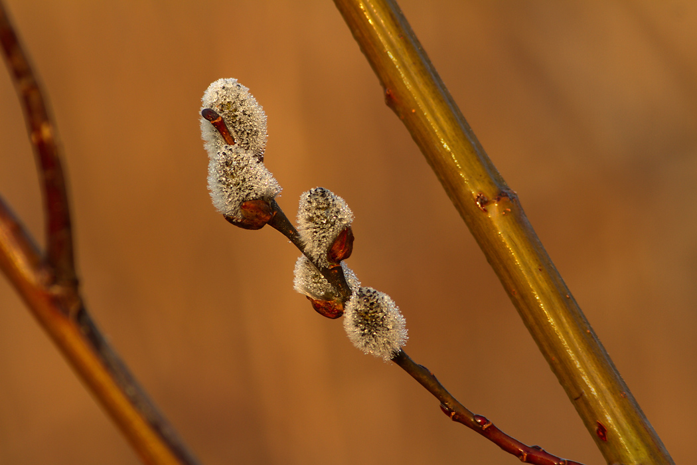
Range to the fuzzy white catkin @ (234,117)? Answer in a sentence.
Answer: The fuzzy white catkin @ (234,117) appears at a camera distance of 5.4 in.
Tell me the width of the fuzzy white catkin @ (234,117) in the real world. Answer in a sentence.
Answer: To fit around the fuzzy white catkin @ (234,117), the fingers should spread 0.5 in.
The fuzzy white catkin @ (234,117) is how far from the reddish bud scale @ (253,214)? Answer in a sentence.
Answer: The direct distance between the reddish bud scale @ (253,214) and the fuzzy white catkin @ (234,117) works out to 0.7 in.
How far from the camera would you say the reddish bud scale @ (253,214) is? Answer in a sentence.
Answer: The distance from the camera to the reddish bud scale @ (253,214) is 5.2 in.
